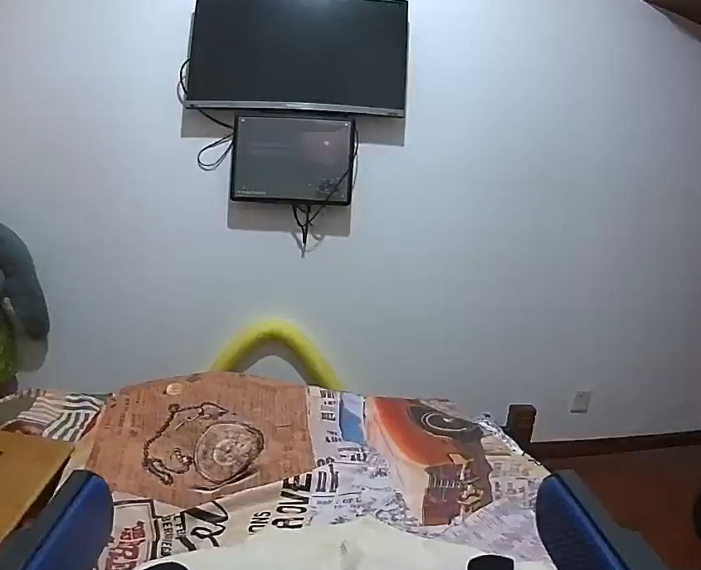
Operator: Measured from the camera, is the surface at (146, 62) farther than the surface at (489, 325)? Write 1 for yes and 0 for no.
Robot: 0
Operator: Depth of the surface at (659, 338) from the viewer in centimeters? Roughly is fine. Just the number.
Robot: 198
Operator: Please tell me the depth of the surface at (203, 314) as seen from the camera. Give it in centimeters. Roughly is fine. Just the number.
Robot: 174
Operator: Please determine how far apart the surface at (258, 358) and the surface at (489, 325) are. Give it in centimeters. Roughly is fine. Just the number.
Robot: 86
